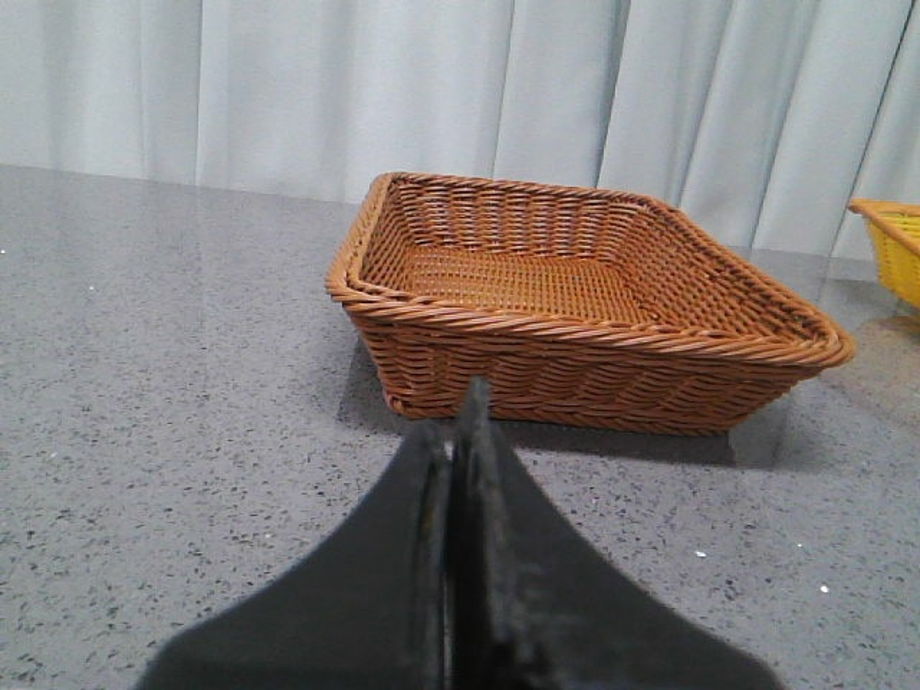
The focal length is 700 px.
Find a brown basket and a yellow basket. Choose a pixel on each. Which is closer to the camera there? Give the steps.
Brown basket: at (585, 341), depth ≈ 29.2 cm
Yellow basket: at (896, 237), depth ≈ 56.6 cm
Depths: 29.2 < 56.6
Closer to the camera: brown basket
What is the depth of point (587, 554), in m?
0.080
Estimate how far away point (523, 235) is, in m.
0.601
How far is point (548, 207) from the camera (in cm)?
60.1
